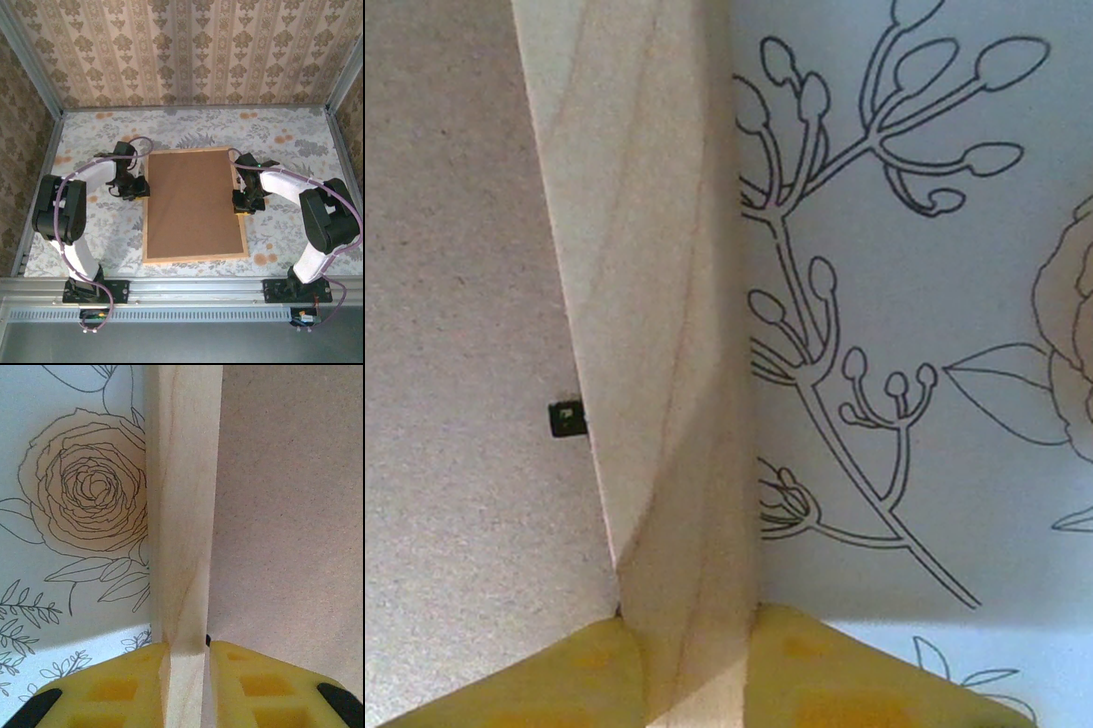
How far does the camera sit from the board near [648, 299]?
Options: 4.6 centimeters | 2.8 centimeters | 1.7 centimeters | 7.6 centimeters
7.6 centimeters

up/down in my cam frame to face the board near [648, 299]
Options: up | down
up

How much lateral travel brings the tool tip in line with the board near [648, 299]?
0.5 centimeters to the left

